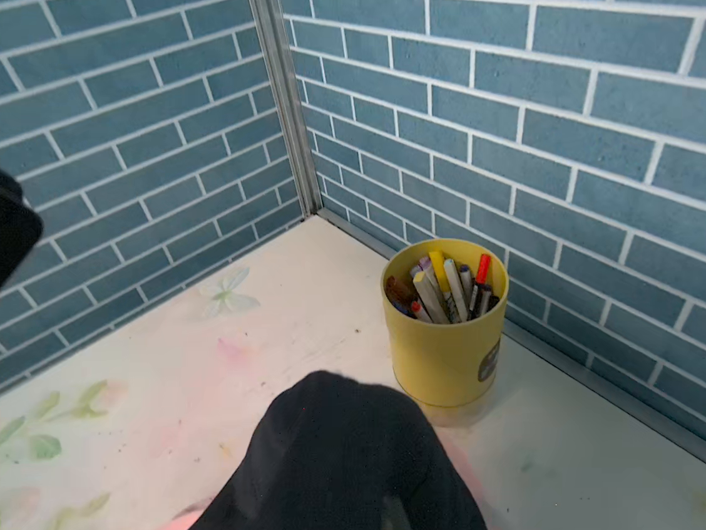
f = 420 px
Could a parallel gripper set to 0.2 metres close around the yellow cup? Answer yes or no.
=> Yes
